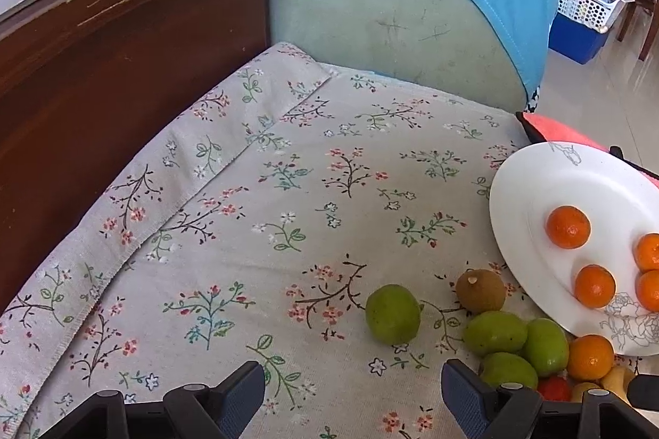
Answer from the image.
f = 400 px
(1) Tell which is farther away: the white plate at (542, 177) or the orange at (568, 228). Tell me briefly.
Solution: The white plate sits farther back.
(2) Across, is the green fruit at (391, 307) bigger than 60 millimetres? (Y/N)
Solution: N
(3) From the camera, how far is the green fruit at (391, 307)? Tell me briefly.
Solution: Close to 212 millimetres.
